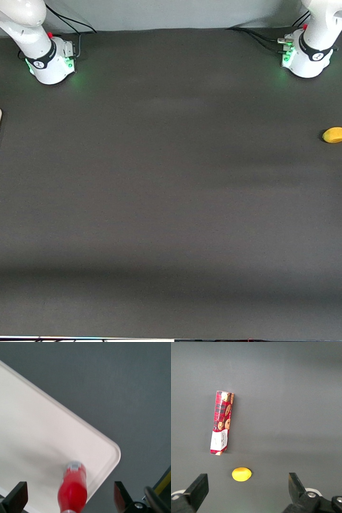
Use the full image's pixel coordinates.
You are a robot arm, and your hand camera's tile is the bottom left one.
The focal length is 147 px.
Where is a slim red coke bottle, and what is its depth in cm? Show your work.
Pixel: (73, 493)
Endpoints: (58, 493), (87, 493)
Size in the image = 87 - 58 = 29 px
Real size: about 4.8 cm
Distance = focal length * real size / size in the image = 147 * 4.8 / 29 = 24.3 cm
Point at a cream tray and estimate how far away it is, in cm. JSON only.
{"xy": [11, 441], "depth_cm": 33.8}
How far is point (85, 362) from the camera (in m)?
0.313
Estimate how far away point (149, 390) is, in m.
0.321
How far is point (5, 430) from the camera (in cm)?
33.5
